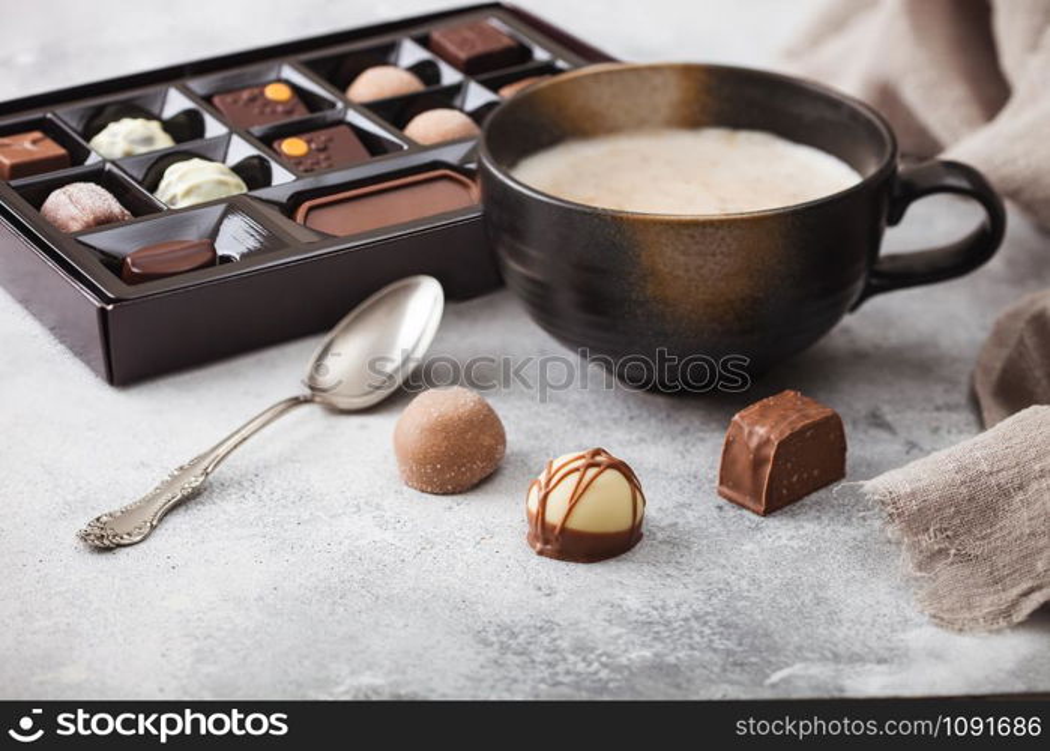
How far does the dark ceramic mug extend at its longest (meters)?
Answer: ~0.133 m
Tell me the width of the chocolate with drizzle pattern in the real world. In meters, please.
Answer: ~0.029 m
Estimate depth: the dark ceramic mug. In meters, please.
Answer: ~0.607 m
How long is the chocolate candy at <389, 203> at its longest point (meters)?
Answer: ~0.054 m
